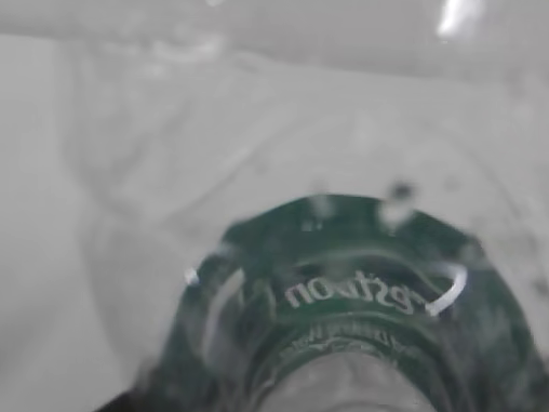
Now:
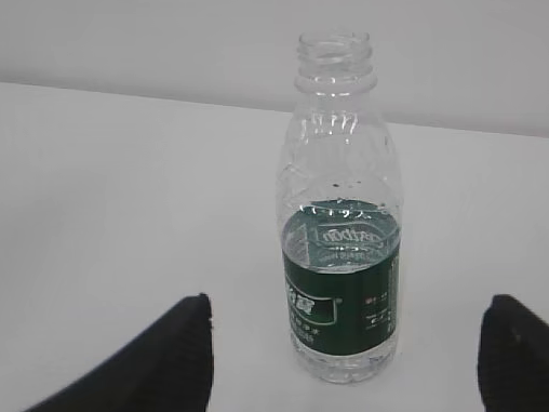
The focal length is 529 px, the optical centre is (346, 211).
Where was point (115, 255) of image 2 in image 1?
out of view
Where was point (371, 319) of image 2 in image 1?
out of view
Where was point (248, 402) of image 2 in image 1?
out of view
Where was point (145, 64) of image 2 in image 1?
out of view
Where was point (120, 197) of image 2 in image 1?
out of view
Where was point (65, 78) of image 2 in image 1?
out of view
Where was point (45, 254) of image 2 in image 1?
out of view
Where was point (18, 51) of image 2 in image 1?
out of view
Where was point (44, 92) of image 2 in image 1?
out of view
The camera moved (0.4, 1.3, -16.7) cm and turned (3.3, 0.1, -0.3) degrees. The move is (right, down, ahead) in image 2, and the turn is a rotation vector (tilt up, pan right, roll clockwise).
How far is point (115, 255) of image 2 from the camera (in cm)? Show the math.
In image 1: out of view, so can't triangulate
Depth by eye ~ 37.7 cm
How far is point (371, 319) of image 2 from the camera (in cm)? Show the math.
In image 1: out of view, so can't triangulate
Depth by eye ~ 25.9 cm
